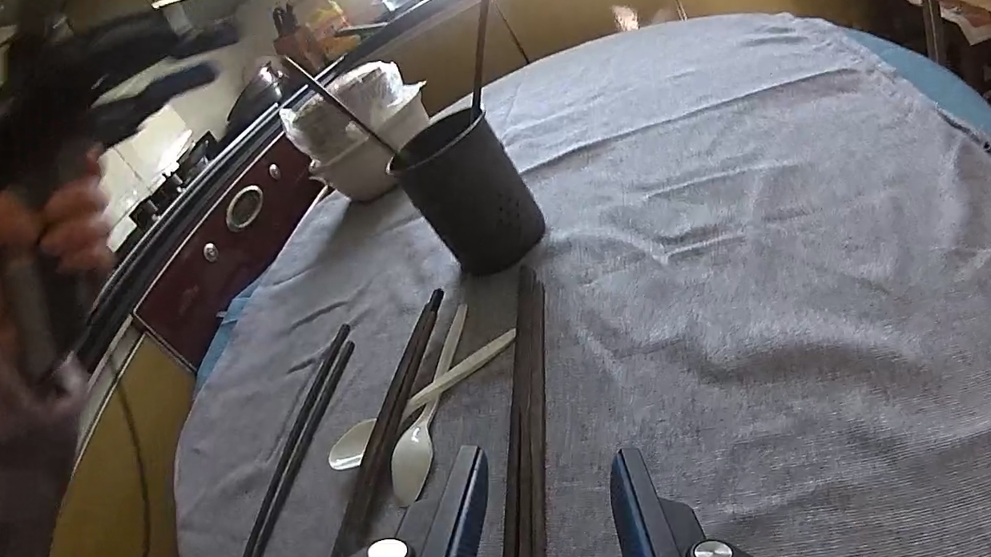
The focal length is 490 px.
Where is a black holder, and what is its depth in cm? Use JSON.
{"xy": [457, 171], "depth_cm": 30.2}
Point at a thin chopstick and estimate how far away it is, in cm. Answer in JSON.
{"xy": [256, 541], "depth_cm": 28.9}
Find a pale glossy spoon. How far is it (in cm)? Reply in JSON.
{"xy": [345, 454], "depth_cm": 28.6}
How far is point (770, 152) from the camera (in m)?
0.308
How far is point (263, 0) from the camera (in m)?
1.350
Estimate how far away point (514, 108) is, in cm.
59.6
